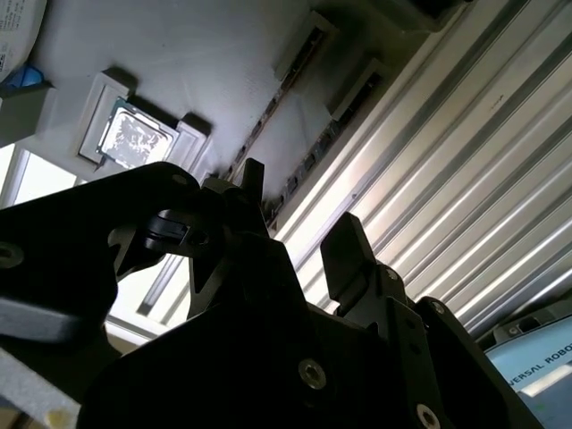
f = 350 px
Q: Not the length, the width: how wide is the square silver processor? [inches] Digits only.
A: 1.4
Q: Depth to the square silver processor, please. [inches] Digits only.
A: 8.0
